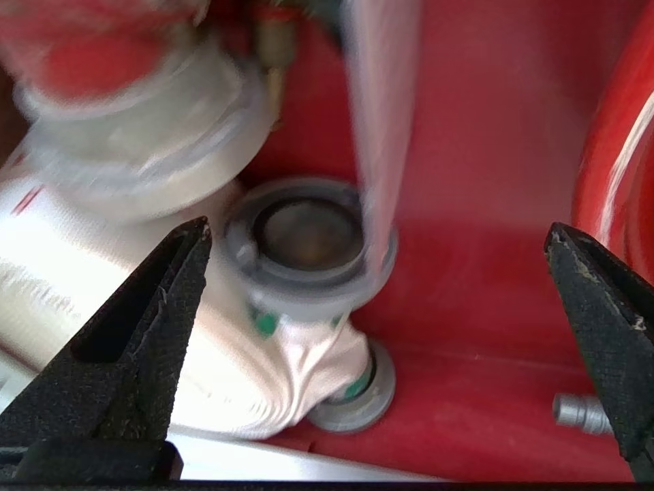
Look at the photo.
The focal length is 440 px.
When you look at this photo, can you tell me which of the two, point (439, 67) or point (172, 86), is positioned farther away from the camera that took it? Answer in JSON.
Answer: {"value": "point (439, 67)"}
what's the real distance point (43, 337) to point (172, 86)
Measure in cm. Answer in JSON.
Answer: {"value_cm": 21.8}
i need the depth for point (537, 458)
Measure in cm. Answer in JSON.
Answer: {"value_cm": 40.3}
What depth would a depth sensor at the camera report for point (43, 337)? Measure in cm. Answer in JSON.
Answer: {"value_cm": 29.7}
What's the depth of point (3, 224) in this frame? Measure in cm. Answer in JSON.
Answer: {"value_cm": 23.0}
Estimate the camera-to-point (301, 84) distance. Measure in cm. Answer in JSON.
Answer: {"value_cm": 25.5}
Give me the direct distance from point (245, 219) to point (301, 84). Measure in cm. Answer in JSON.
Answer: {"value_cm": 8.7}
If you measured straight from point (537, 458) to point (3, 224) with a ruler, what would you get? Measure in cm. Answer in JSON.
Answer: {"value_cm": 45.1}
